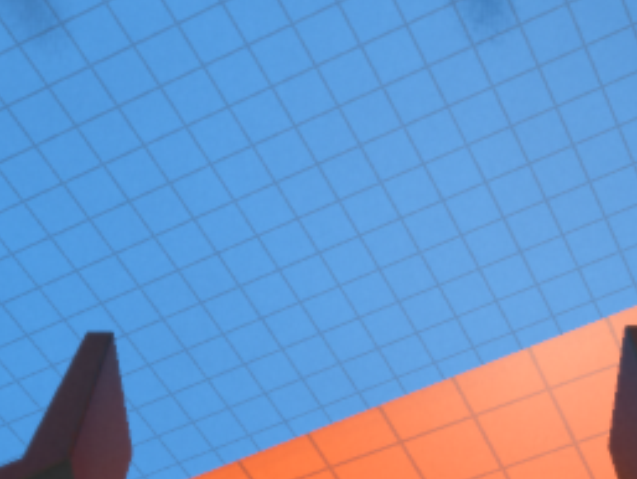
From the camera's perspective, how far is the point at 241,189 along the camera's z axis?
0.658 feet

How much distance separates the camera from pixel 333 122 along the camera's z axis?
192 millimetres

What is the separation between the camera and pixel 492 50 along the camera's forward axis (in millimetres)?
183

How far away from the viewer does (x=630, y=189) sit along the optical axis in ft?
0.651

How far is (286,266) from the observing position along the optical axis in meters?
0.211

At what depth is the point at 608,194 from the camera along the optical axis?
0.654 feet

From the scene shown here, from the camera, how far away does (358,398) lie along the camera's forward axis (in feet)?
0.755

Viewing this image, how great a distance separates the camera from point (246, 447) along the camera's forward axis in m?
0.239

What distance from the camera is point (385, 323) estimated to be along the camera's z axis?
0.717 ft
